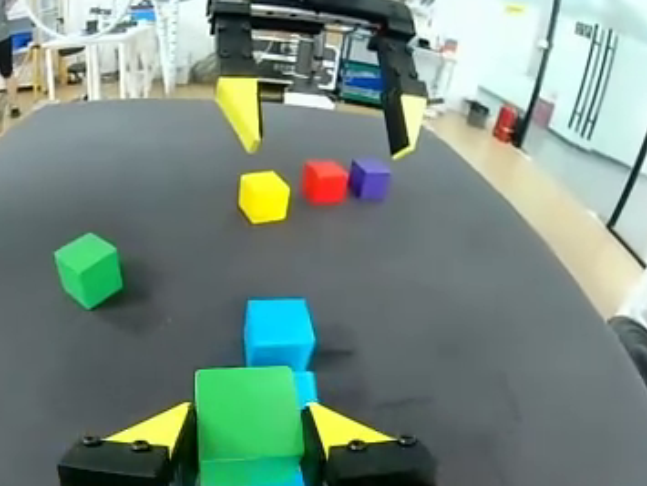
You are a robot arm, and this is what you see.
Please estimate how far the surface at (x=172, y=355) lies from the green cube at (x=248, y=415).
Roughly 0.11 m.
depth of the green cube at (x=248, y=415)
It's about 0.09 m away.
Is the surface at (x=188, y=286) nearer to the camera than the surface at (x=285, y=46), or the other way round?
The surface at (x=188, y=286) is the nearer one.
If you measured from the camera, how much farther would the surface at (x=500, y=151) be than the surface at (x=35, y=477)?
By about 3.57 m.
